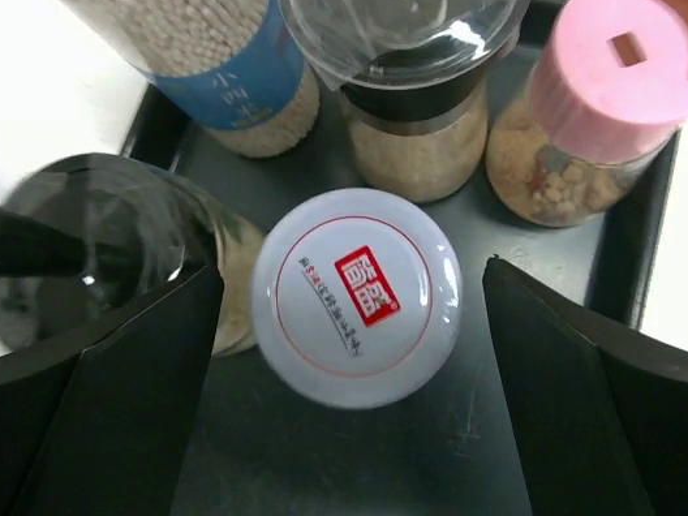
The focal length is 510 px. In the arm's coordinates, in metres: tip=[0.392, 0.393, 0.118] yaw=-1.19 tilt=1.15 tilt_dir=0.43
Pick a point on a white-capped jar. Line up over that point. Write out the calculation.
White-capped jar: at (356, 301)
Where the gripper would land: (351, 274)
Offset right in the picture ≈ 0.002 m
Offset up in the picture ≈ -0.009 m
Picture right, in the arm's axes = (cos(yaw), sin(yaw)) = (cos(-1.19), sin(-1.19)) = (0.372, -0.928)
Picture up, in the arm's axes = (-sin(yaw), cos(yaw)) = (0.928, 0.372)
Move = offset right · picture right + offset up · picture up = 0.002 · (0.372, -0.928) + (-0.009) · (0.928, 0.372) = (-0.008, -0.005) m
New position = tip + move = (0.392, 0.393) + (-0.008, -0.005) = (0.384, 0.388) m
Distance to move = √((-0.008)² + (-0.005)²) = 0.009 m
Lined up before the move (within 0.02 m)? 0.009 < 0.02, so yes
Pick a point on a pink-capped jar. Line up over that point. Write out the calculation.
Pink-capped jar: at (636, 54)
Where the gripper would land: (351, 274)
Offset right in the picture ≈ 0.080 m
Offset up in the picture ≈ 0.053 m
Picture right, in the arm's axes = (cos(yaw), sin(yaw)) = (cos(-1.19), sin(-1.19)) = (0.372, -0.928)
Picture up, in the arm's axes = (-sin(yaw), cos(yaw)) = (0.928, 0.372)
Move = offset right · picture right + offset up · picture up = 0.080 · (0.372, -0.928) + 0.053 · (0.928, 0.372) = (0.079, -0.055) m
New position = tip + move = (0.392, 0.393) + (0.079, -0.055) = (0.471, 0.338) m
Distance to move = √(0.079² + (-0.055)²) = 0.096 m
Lined up before the move (within 0.02 m)? 0.096 ≥ 0.02, so no
